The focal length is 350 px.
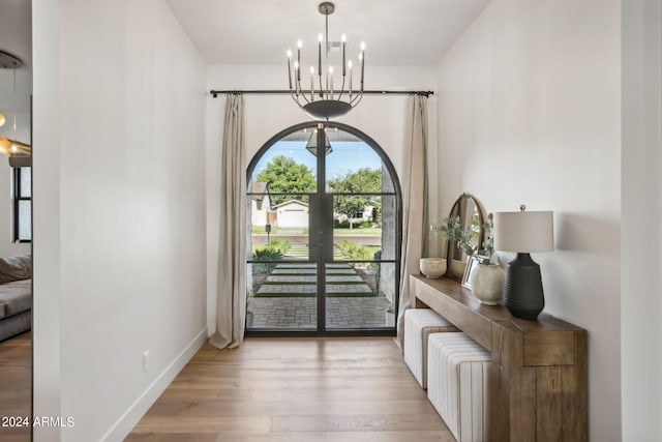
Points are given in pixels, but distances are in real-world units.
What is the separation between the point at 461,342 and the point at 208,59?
3661mm

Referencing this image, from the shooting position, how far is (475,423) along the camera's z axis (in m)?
2.01

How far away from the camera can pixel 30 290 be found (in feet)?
4.80

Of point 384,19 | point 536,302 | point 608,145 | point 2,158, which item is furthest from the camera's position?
point 384,19

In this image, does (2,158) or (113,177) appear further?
(113,177)

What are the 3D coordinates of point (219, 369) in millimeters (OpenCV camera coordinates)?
(-994, 1322, 3094)

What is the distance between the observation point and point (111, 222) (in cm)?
199

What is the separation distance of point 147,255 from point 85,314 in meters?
0.72

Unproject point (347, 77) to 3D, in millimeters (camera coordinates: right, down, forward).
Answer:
(177, -1585, 3814)

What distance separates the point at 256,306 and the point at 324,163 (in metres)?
1.82

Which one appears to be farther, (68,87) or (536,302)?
(536,302)

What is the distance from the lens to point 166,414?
7.76 feet

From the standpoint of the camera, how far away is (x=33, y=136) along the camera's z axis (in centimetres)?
145

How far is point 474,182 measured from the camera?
304cm

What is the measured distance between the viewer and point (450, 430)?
217 cm

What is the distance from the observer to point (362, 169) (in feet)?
13.1

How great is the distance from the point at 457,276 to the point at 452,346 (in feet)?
3.72

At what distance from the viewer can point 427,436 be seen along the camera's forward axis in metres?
2.15

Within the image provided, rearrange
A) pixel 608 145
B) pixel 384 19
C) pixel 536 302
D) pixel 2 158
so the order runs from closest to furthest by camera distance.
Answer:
pixel 2 158, pixel 608 145, pixel 536 302, pixel 384 19

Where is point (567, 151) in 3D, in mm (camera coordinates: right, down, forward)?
(1293, -379, 1894)

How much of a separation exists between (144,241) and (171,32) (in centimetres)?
177

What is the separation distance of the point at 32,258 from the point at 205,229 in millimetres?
2313

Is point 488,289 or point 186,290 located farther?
point 186,290
